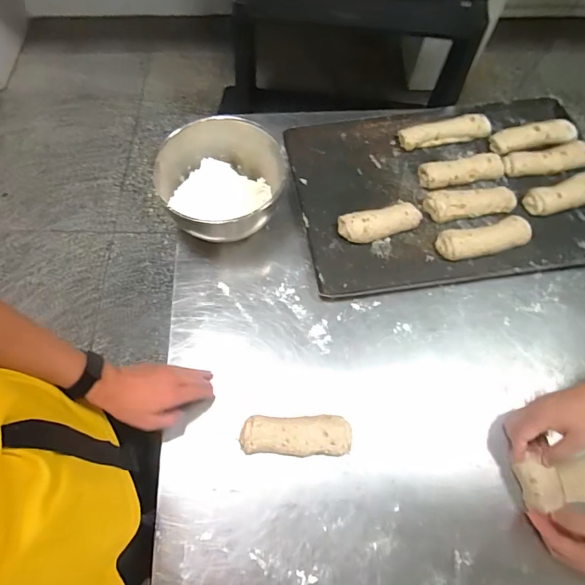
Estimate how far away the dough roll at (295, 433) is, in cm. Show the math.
Endpoints: (239, 435), (352, 435)
True size ~ 16.7 cm
Apparent size = 352 - 239 = 113 px
Focal length ~ 420 px
Depth = focal length * true size / apparent size = 420 * 16.7 / 113 = 62.1 cm
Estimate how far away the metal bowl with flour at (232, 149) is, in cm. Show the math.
Endpoints: (152, 179), (287, 179)
True size ~ 24.0 cm
Apparent size = 287 - 152 = 135 px
Depth = focal length * true size / apparent size = 420 * 24.0 / 135 = 74.7 cm
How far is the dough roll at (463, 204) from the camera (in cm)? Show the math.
Endpoints: (421, 208), (517, 202)
True size ~ 17.4 cm
Apparent size = sqrt((517 - 421)**2 + (208 - 202)**2) = 96 px
Depth = focal length * true size / apparent size = 420 * 17.4 / 96 = 76.1 cm
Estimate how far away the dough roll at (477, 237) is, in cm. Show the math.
Endpoints: (435, 249), (531, 228)
True size ~ 17.2 cm
Apparent size = sqrt((531 - 435)**2 + (249 - 228)**2) = 98 px
Depth = focal length * true size / apparent size = 420 * 17.2 / 98 = 73.7 cm
